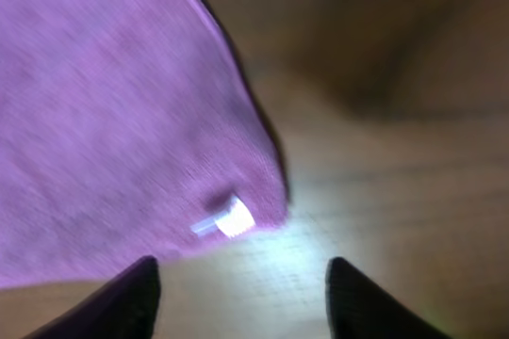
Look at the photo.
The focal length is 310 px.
What is the projected distance from the fingertips to the cloth @ [106, 139] along the approach direction, in cm? Roughly is fine. Just the number. Answer: 9
how much to move the arm left or right and up or down so it lines up with the cloth @ [106, 139]
Report lengths in cm. Roughly is fine. Just the number. Use signs: + is right and up. Answer: -8, +1
